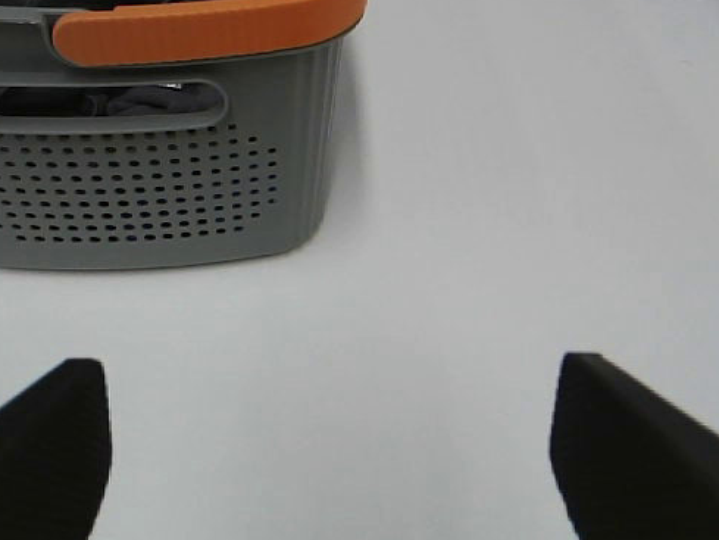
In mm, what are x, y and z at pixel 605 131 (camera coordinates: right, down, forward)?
(193, -109, 575)

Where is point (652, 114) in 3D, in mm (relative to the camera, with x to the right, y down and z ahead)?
(236, -127, 594)

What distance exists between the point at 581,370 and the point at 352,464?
0.29 metres

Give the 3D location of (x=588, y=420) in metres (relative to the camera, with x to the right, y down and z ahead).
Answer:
(0.034, 0.022, 0.111)

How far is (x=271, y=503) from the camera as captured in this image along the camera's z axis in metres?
0.37

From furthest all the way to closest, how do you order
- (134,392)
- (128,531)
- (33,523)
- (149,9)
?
1. (134,392)
2. (128,531)
3. (149,9)
4. (33,523)

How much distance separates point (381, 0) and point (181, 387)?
0.43 meters

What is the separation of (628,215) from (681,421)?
449 millimetres

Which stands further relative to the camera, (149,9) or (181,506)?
(181,506)

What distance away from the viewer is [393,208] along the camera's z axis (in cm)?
50.6

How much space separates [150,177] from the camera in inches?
14.92

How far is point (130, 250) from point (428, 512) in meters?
0.22

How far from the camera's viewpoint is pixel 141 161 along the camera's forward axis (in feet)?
1.21

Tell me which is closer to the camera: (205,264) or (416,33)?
(205,264)

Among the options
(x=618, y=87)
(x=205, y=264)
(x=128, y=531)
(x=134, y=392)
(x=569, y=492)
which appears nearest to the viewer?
(x=569, y=492)

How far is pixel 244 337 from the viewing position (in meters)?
0.43

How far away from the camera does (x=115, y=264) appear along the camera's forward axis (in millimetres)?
440

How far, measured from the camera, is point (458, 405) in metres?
0.41

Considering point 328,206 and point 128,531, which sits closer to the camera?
point 128,531

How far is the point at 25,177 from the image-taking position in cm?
37.0

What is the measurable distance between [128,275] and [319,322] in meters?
0.12

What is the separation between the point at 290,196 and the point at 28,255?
16.0cm

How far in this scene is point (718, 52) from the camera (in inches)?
25.92
